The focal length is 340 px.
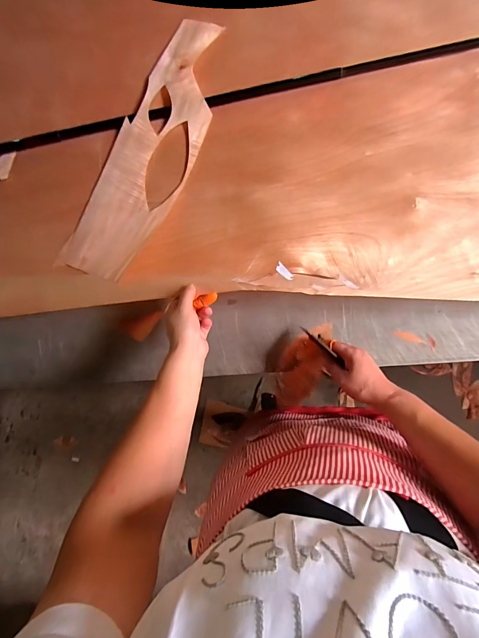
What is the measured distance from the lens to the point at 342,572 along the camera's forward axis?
19.8 cm

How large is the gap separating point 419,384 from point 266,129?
1089mm

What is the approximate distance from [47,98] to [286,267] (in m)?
0.573

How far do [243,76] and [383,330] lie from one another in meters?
0.514

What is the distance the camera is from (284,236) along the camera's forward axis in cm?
58.4

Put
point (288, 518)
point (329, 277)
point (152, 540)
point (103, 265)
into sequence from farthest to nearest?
point (103, 265) → point (329, 277) → point (152, 540) → point (288, 518)

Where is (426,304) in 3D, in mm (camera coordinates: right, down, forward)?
(303, -23, 546)

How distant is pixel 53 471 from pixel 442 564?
65.01 inches

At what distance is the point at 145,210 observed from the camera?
2.021 ft

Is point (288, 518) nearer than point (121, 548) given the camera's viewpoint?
Yes

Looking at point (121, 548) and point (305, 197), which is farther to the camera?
point (305, 197)

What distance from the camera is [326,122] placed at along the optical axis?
595 mm

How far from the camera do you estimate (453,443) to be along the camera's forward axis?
1.189ft

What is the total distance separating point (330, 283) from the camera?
52.9 centimetres

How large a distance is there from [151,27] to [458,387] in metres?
1.400

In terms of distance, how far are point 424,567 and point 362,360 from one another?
29.3 cm

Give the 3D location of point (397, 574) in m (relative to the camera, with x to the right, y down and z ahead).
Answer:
(0.090, 0.145, 0.192)

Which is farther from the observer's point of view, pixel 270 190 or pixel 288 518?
pixel 270 190

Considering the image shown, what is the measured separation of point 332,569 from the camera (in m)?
0.199

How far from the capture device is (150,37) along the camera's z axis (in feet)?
2.119

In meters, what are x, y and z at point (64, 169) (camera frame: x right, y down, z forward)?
(-0.344, -0.293, 0.662)

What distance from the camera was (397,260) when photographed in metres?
0.552

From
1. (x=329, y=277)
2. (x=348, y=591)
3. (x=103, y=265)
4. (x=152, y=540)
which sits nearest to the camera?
(x=348, y=591)
